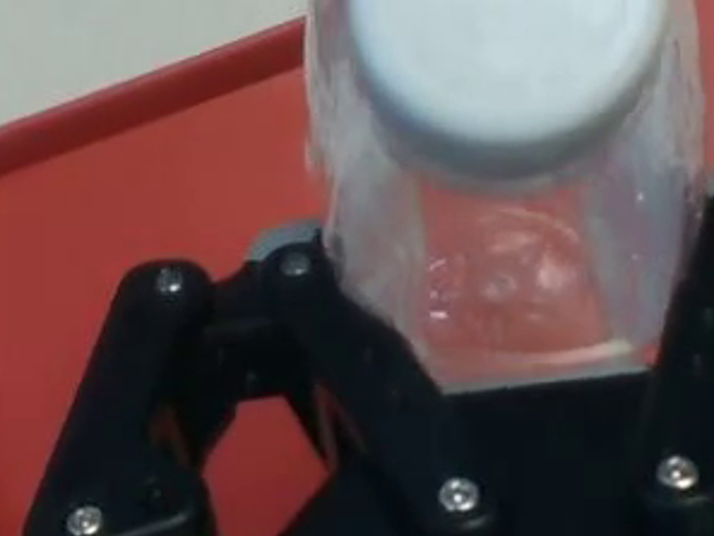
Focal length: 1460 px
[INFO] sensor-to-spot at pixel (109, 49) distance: 19 inches
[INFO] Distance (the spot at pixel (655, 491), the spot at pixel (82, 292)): 13 inches
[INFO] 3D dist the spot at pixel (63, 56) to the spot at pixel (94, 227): 2 inches
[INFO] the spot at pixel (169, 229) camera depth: 18 inches
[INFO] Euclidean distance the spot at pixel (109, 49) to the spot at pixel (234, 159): 2 inches
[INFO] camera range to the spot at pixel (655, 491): 5 inches
